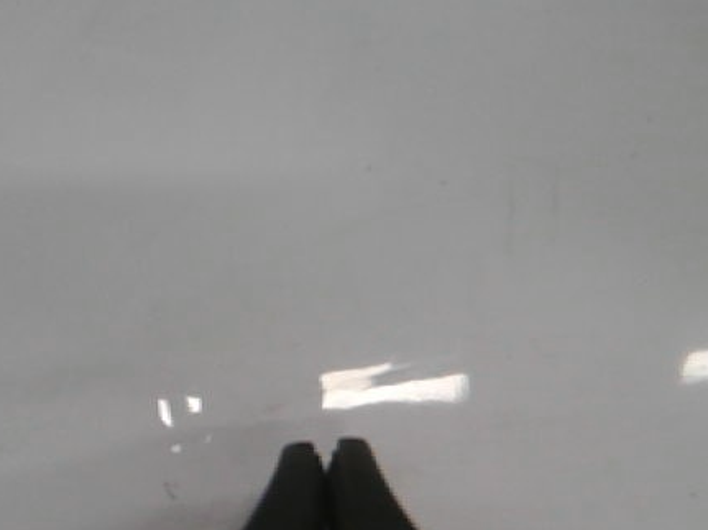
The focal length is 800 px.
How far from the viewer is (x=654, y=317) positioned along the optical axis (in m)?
0.150

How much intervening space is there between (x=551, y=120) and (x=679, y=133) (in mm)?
24

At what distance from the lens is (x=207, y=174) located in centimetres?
14.5

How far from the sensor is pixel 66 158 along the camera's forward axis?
142 millimetres

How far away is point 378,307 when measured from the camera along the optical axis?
0.146 meters

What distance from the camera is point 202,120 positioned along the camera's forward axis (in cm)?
14.5

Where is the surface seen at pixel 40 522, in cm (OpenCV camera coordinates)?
(-5.4, 4.5, 13.7)

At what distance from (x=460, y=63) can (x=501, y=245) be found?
0.114 ft

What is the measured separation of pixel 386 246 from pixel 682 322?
56 millimetres

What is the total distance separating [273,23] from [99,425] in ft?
0.258

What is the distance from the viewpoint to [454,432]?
0.145 meters

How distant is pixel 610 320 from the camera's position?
0.150 metres

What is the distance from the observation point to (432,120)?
0.490 ft

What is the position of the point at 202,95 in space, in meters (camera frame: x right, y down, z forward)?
(-0.027, -0.031, 0.146)

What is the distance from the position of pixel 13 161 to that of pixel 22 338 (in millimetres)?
31

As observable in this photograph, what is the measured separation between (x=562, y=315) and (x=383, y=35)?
0.061 m

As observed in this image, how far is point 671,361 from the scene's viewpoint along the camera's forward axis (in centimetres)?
15.0

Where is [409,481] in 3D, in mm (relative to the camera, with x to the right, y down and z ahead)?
(10, 39, 144)
